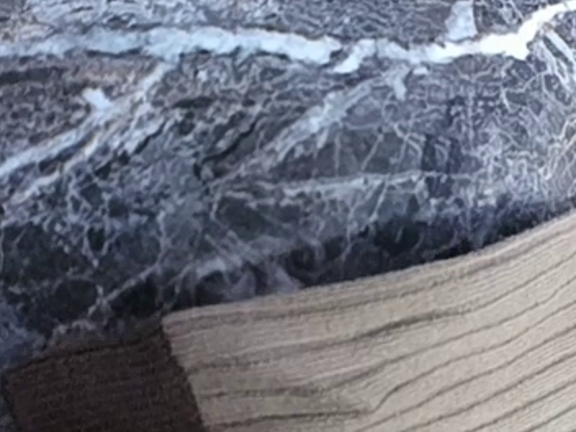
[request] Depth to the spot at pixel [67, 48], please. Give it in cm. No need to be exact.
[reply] 9 centimetres
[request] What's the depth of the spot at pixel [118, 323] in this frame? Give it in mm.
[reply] 91 millimetres
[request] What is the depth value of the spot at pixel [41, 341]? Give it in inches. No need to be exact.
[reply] 3 inches
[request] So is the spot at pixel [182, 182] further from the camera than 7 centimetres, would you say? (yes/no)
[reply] Yes
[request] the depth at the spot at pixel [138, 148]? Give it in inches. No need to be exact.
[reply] 4 inches
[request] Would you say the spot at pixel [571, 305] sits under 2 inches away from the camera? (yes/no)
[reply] No
